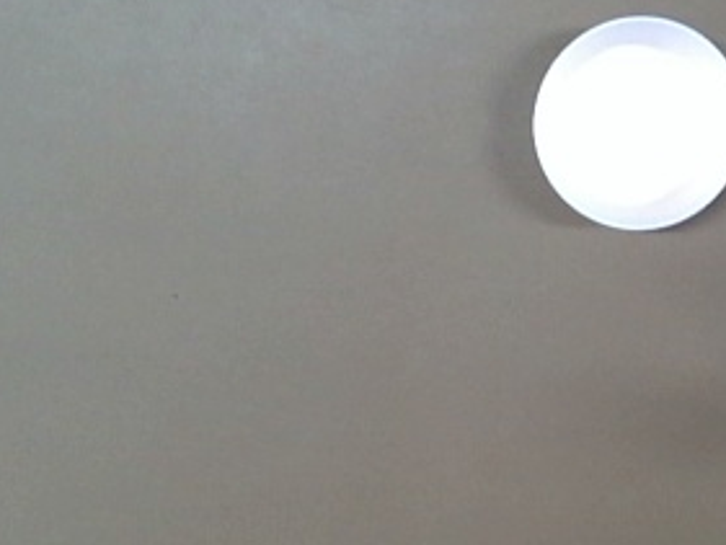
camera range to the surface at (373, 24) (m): 0.62
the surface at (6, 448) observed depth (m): 0.70
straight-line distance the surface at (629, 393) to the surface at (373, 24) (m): 0.28
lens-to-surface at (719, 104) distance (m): 0.56
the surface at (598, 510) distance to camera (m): 0.63
